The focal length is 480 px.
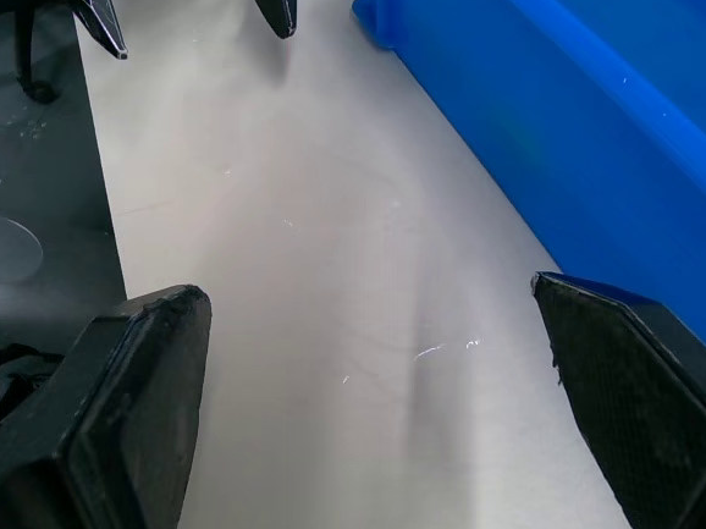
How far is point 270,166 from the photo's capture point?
0.753 ft

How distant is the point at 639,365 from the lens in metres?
0.067

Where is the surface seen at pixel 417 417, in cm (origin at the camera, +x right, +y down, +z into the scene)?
(2.3, 5.4, 17.2)

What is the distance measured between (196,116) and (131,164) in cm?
4.2

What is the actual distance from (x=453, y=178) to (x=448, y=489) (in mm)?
128

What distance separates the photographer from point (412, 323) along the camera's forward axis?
0.188m

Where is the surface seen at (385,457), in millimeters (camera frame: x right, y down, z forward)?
(11, 66, 166)

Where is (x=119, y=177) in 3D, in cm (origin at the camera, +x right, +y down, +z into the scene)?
(-11.5, -4.3, 23.0)

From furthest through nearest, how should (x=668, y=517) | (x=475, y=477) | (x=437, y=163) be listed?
(x=437, y=163), (x=475, y=477), (x=668, y=517)

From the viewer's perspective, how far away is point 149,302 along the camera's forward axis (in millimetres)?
75

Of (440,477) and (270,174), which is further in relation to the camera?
(270,174)

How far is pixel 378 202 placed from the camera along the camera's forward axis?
21.5 cm

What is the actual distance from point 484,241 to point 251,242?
0.100m

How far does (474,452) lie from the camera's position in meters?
0.165

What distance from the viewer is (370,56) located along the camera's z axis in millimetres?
256

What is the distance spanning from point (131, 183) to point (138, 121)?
4.2 centimetres

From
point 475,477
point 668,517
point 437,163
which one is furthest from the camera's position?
point 437,163

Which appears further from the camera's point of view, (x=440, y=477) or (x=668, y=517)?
(x=440, y=477)

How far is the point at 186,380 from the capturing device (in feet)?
0.258

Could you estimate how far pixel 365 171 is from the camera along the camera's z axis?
224mm

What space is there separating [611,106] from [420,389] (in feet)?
0.359

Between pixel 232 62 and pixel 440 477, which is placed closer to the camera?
pixel 440 477

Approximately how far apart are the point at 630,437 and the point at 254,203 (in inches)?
7.10
